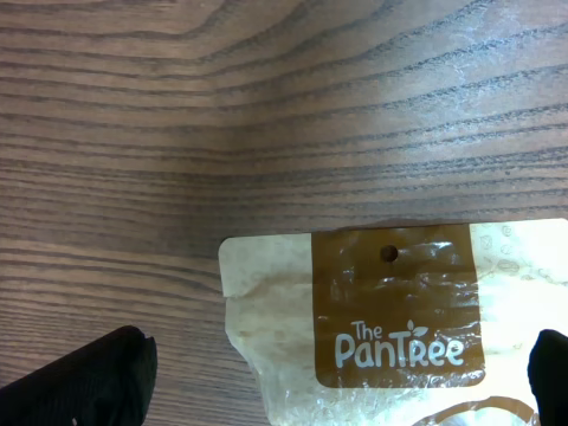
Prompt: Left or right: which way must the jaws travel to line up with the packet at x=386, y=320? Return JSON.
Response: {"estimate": "right"}

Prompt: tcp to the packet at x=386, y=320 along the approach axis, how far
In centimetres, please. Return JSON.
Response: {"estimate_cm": 5.4}

